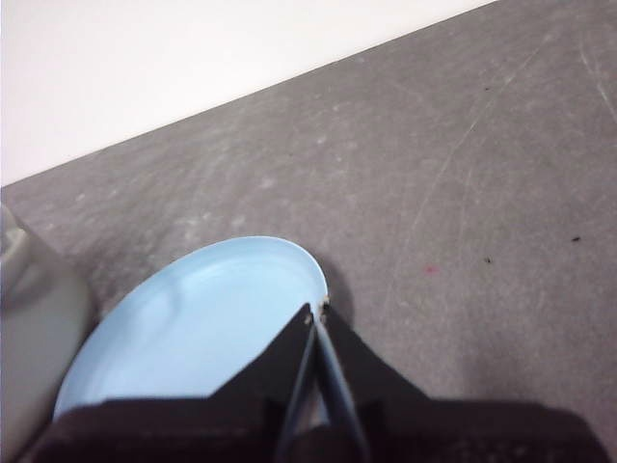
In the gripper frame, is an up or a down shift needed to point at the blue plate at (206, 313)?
Down
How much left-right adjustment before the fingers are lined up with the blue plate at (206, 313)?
Left: 8.6 centimeters
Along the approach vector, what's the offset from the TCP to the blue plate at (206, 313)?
18.3 centimeters
